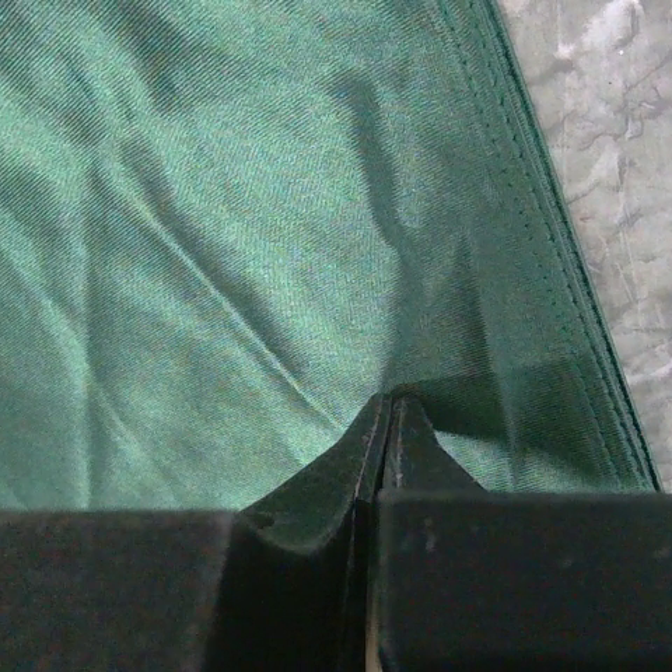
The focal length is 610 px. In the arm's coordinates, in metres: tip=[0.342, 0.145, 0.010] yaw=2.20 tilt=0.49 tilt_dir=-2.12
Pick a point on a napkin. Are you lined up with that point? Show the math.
Napkin: pixel (165, 252)
Spot straight below the gripper: (400, 400)
Error right in the image ≈ -0.058 m
Error up in the image ≈ 0.036 m
Image right, in the arm's axes = (cos(yaw), sin(yaw)) = (cos(2.20), sin(2.20)) = (-0.589, 0.808)
Image up, in the arm's axes = (-sin(yaw), cos(yaw)) = (-0.808, -0.589)
Move = error right * image right + error up * image up = -0.058 * (-0.589, 0.808) + 0.036 * (-0.808, -0.589) = (0.005, -0.068) m
Target = tip + move = (0.342, 0.145) + (0.005, -0.068) = (0.347, 0.077) m
Distance to move = sqrt(0.005^2 + (-0.068)^2) = 0.068 m
Lined up (within 0.02 m)? 0.068 >= 0.02, so no
